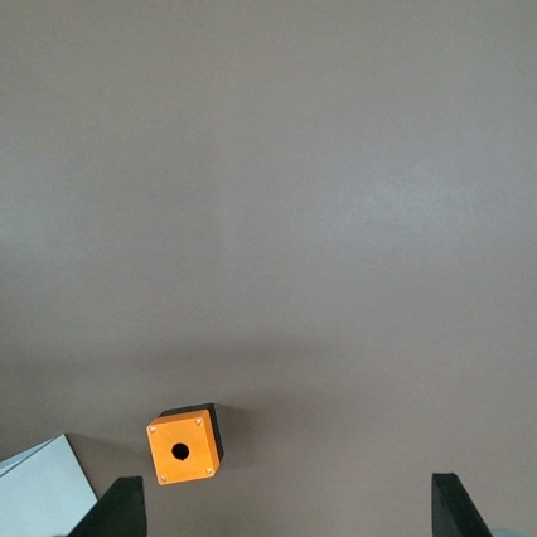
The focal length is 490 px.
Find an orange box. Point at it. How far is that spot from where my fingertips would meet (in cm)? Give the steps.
Where the fingertips would meet: at (288, 482), depth ≈ 16.4 cm
Orange box: at (184, 435), depth ≈ 59.7 cm
Forward = object depth - fingertip depth = 59.7 - 16.4 = 43.3 cm
Right of the fingertips ≈ -15.6 cm
Down from the fingertips ≈ 10.1 cm
Total distance = √(forward² + right² + down²) = √(43.3² + (-15.6)² + 10.1²) = 47.1 cm
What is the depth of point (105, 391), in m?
0.656
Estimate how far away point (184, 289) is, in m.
0.642
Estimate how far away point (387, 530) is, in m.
0.671
